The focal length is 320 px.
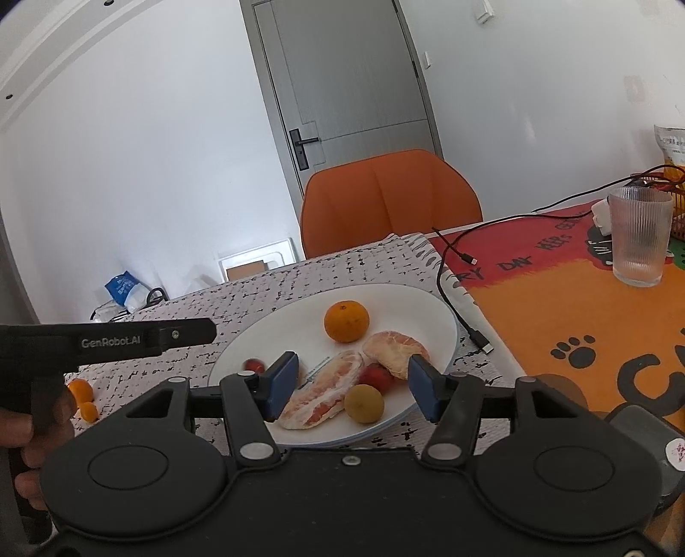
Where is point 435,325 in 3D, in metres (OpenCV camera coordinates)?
(0.067, 0.033, 0.250)

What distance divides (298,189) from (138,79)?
4.340 feet

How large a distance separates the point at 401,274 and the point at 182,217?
68.26 inches

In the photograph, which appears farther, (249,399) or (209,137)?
(209,137)

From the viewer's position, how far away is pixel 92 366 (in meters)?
0.401

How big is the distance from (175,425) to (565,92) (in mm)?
936

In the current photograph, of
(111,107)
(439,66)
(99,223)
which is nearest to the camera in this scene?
(439,66)

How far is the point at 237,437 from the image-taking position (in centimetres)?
6.0

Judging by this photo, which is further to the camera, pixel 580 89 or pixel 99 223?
pixel 99 223

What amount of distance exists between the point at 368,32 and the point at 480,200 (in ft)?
3.768

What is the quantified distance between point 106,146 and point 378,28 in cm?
183.6

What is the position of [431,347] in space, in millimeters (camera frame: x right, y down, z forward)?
(59, 48, 232)

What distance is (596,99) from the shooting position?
47.6 centimetres

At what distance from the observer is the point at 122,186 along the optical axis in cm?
159.8

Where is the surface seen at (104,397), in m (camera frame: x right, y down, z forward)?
(-0.328, 0.151, 0.308)

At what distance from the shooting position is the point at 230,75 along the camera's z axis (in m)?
1.432

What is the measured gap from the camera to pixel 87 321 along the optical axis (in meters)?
1.885

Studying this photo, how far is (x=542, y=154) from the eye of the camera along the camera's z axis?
2.589 feet

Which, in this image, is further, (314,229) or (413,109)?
(413,109)

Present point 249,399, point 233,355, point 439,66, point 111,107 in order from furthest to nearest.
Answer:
1. point 111,107
2. point 439,66
3. point 233,355
4. point 249,399

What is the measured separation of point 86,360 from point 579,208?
745mm

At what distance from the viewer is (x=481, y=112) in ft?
3.477

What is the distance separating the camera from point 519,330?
10.43 inches
